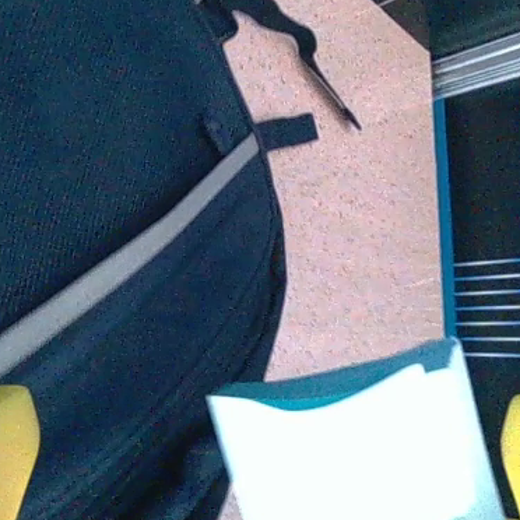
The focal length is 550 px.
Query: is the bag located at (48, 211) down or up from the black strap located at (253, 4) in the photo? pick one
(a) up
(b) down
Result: b
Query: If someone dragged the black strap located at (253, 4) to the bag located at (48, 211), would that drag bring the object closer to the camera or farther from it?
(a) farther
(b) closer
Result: b
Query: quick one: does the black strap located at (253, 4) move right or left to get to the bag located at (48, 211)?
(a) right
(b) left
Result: b
